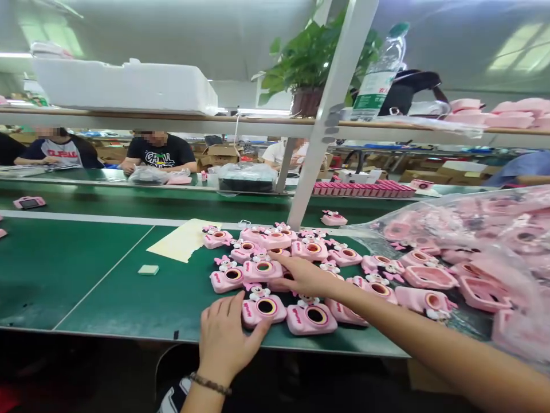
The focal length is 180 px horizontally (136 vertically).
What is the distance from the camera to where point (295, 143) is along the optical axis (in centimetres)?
92.3

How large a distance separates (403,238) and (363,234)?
116mm

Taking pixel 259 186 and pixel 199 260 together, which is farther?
pixel 259 186

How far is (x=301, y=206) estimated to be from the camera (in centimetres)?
64.4

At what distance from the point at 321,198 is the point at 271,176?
0.378 metres

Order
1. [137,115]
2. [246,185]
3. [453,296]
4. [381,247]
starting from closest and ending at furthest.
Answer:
[137,115]
[453,296]
[381,247]
[246,185]

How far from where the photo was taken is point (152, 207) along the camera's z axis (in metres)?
1.152

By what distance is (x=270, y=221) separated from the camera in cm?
103.9

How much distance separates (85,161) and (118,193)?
0.882m

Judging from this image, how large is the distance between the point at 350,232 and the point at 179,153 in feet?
4.724

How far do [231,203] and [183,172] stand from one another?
17.73 inches

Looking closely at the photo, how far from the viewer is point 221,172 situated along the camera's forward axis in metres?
1.049

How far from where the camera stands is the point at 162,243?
0.518 metres

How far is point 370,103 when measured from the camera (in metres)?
0.503

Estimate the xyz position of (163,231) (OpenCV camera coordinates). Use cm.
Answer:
(-41.2, 12.4, 60.3)

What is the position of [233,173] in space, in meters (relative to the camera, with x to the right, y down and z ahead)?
(-0.249, -0.257, 1.038)

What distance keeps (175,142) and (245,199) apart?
0.933m

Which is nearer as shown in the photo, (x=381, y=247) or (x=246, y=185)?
(x=381, y=247)

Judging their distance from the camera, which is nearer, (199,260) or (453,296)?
(199,260)

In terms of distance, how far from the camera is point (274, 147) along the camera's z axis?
1605 millimetres

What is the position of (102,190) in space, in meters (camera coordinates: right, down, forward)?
(-1.316, -0.166, 1.160)

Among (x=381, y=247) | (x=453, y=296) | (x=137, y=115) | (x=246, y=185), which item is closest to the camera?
(x=137, y=115)

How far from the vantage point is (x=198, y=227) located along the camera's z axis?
1.996 feet
